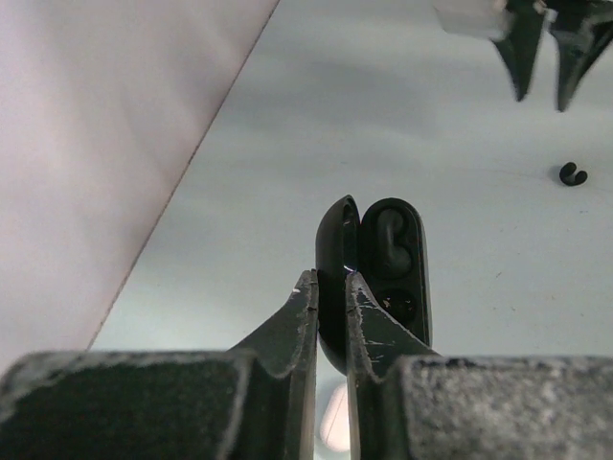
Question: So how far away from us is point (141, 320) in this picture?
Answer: 57.1 cm

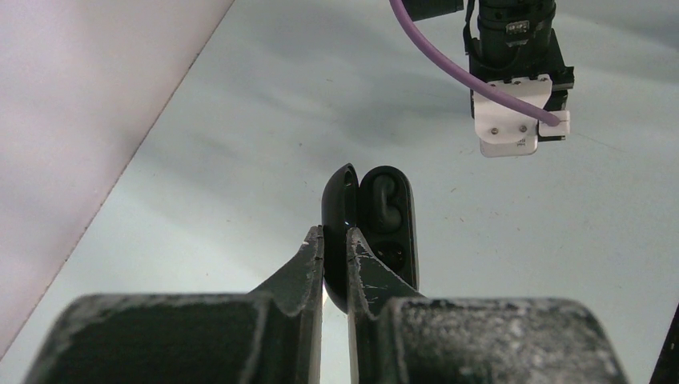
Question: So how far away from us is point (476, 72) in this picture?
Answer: 31.9 cm

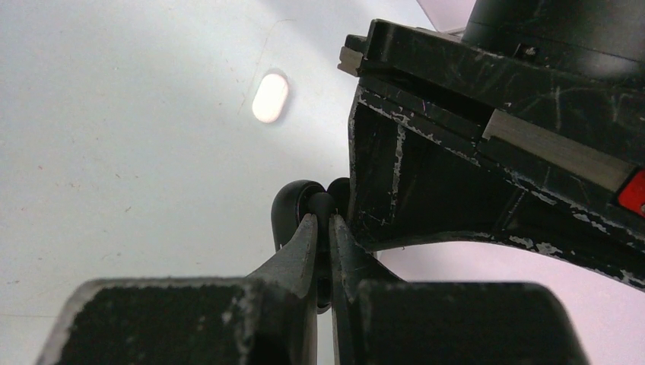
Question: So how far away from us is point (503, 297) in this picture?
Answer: 3.4 cm

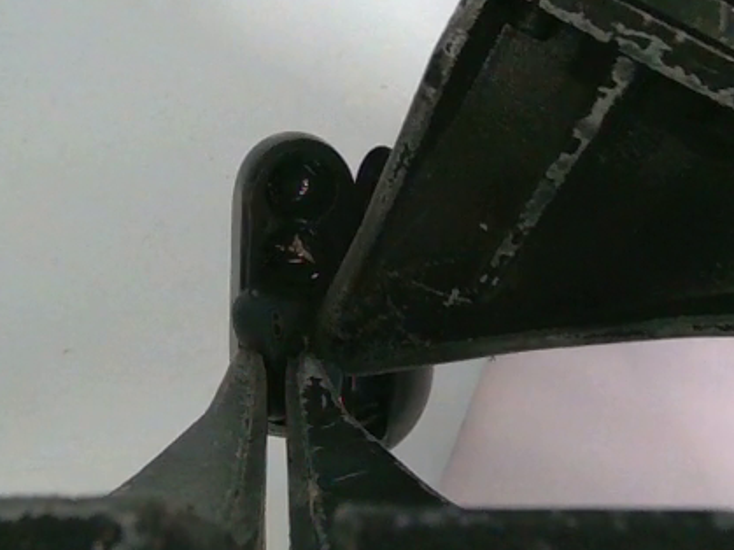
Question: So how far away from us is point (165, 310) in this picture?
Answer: 41.1 cm

